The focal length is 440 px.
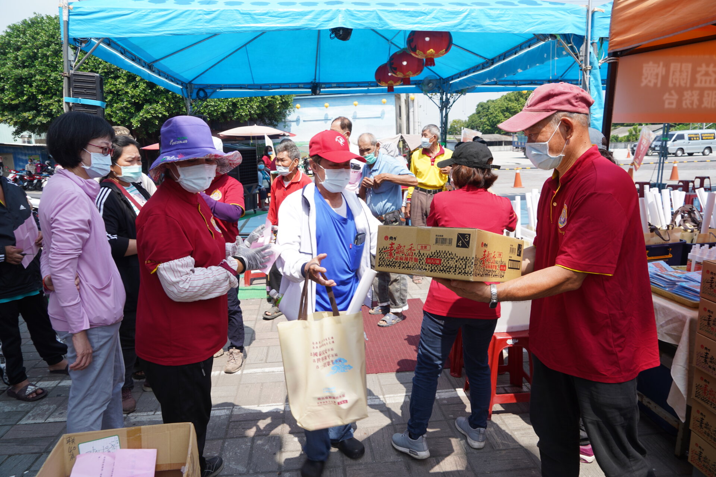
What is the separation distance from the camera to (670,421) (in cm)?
282

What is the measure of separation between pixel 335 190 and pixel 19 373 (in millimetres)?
3202

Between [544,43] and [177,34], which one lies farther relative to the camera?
[544,43]

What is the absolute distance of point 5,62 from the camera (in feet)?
78.0

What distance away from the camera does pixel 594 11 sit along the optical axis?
527cm

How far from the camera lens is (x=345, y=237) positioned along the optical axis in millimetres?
2568

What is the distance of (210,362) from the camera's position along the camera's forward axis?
2.35 m

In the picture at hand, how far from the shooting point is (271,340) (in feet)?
15.6

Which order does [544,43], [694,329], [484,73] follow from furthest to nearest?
[484,73]
[544,43]
[694,329]

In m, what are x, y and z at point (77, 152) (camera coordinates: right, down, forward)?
(-1.51, -0.46, 2.37)

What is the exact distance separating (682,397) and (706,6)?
91.8 inches

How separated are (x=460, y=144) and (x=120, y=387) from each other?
2.59 meters

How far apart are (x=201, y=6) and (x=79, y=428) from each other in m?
4.46

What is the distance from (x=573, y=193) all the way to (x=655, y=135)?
49.6 metres

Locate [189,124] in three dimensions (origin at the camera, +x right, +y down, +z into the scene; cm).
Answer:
(-83, -56, 217)

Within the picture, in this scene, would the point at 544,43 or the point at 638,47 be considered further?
the point at 544,43

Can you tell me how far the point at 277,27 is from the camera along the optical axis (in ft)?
16.6

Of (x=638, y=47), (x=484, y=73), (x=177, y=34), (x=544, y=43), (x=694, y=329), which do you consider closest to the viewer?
(x=694, y=329)

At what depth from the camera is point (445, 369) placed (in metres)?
4.02

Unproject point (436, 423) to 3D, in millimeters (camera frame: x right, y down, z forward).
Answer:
(562, 1335, 3174)

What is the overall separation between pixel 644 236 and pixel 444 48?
3.62 metres

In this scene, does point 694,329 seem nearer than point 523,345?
Yes

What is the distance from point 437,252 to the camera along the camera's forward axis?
1740 mm
